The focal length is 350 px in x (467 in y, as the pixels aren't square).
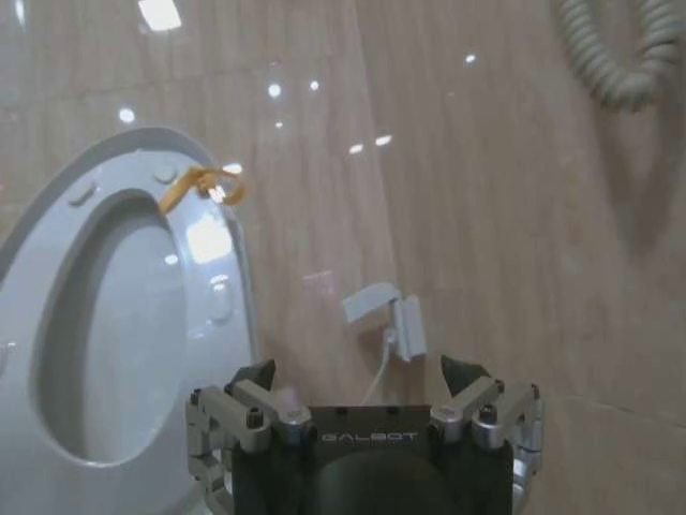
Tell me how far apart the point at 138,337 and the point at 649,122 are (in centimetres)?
59.8

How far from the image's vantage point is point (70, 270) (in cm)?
51.4

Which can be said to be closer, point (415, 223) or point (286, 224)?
point (415, 223)

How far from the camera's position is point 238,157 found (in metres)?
0.848

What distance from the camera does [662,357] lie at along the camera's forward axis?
0.195 metres

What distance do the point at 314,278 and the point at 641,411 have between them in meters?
0.666

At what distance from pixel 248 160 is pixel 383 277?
0.390 m

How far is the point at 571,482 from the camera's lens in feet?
0.930

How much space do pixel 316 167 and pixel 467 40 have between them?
0.527 meters

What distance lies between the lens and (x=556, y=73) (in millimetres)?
250

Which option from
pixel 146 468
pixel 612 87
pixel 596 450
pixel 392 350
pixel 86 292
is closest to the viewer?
pixel 612 87

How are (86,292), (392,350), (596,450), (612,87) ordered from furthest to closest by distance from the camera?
(392,350) → (86,292) → (596,450) → (612,87)

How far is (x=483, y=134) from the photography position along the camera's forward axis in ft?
1.185

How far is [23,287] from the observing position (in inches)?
19.46

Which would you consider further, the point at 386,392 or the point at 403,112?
the point at 386,392

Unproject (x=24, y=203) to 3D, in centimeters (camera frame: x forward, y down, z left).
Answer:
(78.4, -10.2, 72.2)

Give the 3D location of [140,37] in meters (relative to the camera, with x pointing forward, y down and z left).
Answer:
(0.854, -0.419, 0.500)

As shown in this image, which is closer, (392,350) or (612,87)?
(612,87)

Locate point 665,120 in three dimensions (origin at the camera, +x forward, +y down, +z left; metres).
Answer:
(0.180, -0.056, -0.169)

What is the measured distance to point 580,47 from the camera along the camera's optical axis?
0.202 meters

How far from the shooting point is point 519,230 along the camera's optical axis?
319 mm

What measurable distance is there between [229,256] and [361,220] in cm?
42.1

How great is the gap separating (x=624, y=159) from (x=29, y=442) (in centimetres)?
61.4
